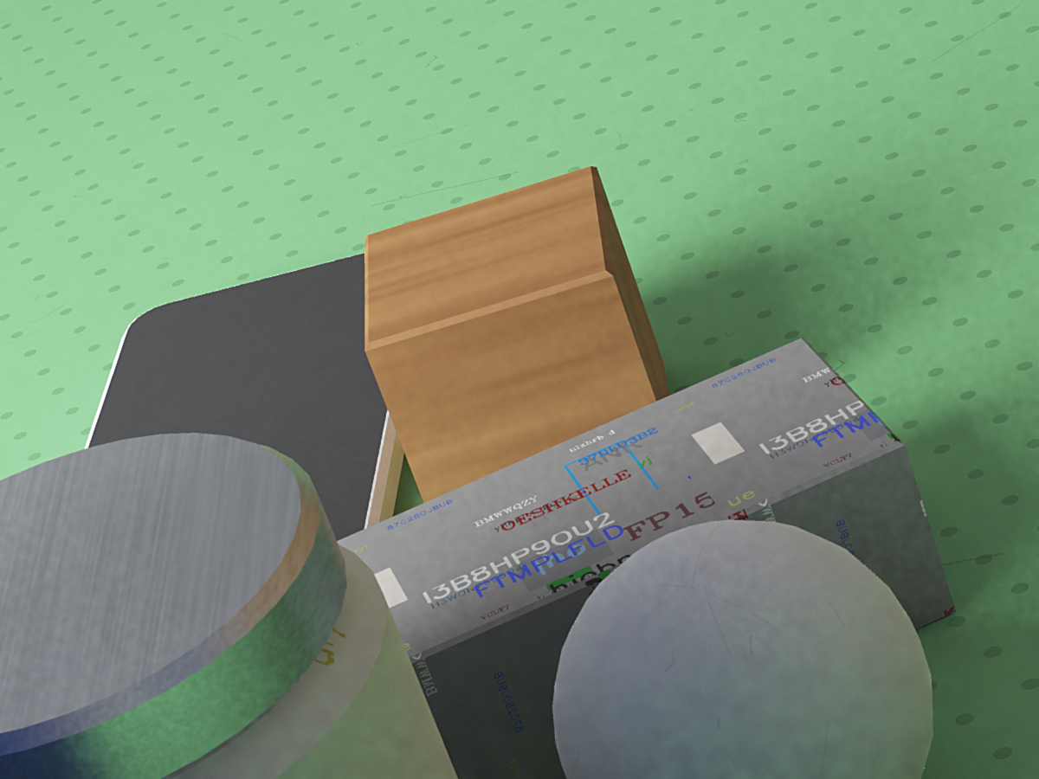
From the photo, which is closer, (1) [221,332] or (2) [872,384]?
(2) [872,384]

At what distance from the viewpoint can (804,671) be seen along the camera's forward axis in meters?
0.487

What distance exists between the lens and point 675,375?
0.667 meters

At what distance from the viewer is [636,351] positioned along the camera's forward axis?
61.7cm

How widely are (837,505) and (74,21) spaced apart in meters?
0.447

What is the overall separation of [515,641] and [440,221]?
127 millimetres

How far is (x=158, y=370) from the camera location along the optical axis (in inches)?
28.43

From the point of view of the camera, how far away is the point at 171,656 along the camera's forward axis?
0.436m

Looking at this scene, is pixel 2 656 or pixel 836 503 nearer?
pixel 2 656

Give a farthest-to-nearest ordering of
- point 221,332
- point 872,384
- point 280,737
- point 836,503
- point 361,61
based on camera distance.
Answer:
point 361,61 → point 221,332 → point 872,384 → point 836,503 → point 280,737

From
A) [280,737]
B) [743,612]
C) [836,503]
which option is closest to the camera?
[280,737]

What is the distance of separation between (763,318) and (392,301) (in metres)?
0.087

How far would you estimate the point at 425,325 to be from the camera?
0.614m

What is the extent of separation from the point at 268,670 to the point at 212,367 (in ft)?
0.910

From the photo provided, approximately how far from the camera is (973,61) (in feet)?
2.446

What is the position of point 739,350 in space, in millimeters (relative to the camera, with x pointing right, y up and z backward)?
(43, 8, -668)

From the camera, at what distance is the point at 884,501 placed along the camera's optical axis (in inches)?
21.84

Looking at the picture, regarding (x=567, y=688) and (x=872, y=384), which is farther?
(x=872, y=384)

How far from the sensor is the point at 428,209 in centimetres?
76.8

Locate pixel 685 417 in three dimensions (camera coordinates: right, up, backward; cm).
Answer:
(2.8, -0.5, -58.0)

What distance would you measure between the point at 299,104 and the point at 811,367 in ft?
0.955

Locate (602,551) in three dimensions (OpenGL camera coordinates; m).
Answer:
(0.013, -0.026, -0.551)

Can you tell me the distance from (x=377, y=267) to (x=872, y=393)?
9.5 cm
